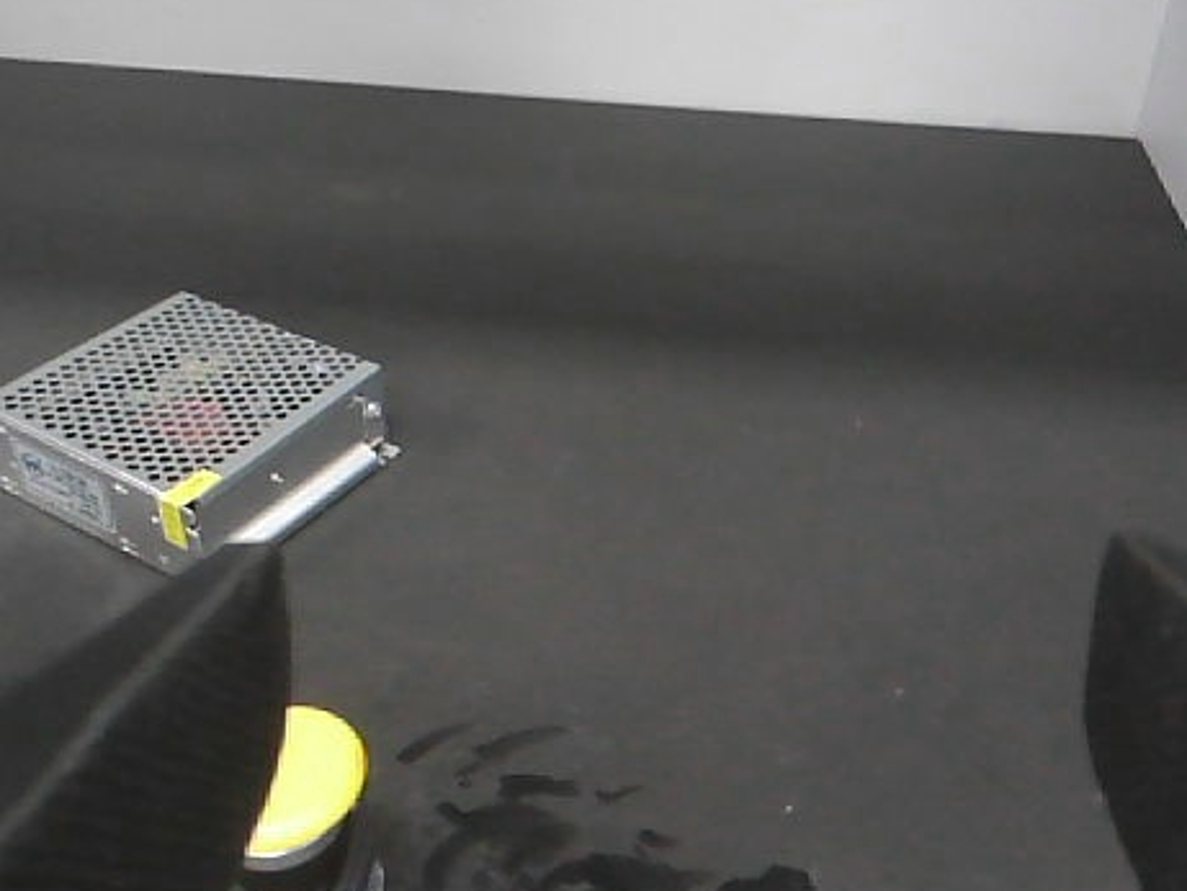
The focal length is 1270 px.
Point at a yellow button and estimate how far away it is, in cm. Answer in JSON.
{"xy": [317, 776], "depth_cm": 29.5}
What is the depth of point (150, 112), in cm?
80.5
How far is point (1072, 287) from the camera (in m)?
0.650
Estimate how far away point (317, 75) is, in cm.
86.0
